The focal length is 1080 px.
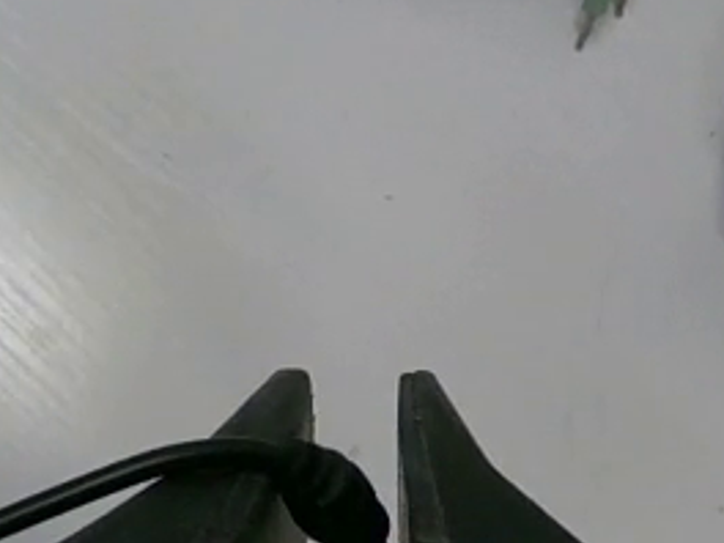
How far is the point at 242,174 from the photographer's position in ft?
1.111

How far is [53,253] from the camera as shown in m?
0.319

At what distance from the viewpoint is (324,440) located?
33.0cm

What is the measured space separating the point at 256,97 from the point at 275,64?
13mm

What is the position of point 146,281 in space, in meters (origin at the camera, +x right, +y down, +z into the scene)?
(-0.064, 0.003, 0.325)

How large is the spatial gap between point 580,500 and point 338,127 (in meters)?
0.144

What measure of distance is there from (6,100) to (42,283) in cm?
5.7

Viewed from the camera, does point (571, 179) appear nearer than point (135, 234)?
No

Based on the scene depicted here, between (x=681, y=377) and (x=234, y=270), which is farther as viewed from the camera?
(x=681, y=377)

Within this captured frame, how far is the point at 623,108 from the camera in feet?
1.246

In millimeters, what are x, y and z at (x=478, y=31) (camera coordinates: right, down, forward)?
(40, -83, 370)

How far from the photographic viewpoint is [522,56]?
1.224ft

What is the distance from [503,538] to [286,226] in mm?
257

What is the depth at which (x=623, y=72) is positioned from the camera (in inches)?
15.06

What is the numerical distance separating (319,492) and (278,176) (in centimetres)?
22.3

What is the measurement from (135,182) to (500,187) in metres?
0.119

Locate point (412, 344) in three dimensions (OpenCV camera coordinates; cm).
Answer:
(1.6, 2.3, 34.3)

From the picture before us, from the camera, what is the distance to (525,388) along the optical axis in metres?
0.350

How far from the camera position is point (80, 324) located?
1.041 ft

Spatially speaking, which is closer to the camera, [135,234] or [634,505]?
[135,234]

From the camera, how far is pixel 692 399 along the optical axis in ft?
1.198
